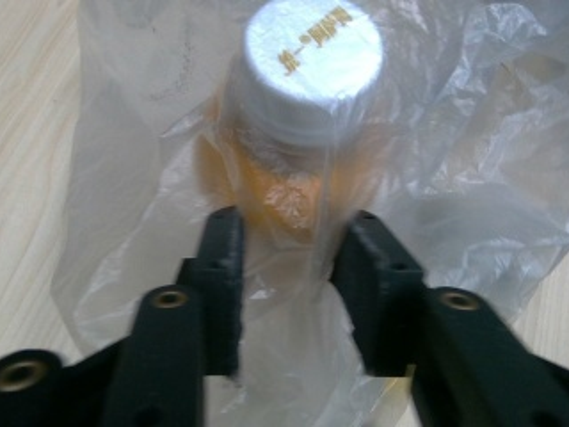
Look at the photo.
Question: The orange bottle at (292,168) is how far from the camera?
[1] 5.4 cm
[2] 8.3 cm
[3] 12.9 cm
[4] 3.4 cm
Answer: 2

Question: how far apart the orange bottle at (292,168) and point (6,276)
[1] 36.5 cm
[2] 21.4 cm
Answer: 2

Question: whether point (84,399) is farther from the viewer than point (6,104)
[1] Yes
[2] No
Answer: 2

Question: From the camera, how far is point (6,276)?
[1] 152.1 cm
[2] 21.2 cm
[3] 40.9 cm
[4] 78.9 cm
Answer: 2

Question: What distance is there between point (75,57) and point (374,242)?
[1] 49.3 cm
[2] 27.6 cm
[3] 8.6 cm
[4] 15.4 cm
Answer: 2

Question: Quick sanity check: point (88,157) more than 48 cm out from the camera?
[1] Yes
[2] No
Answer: 2

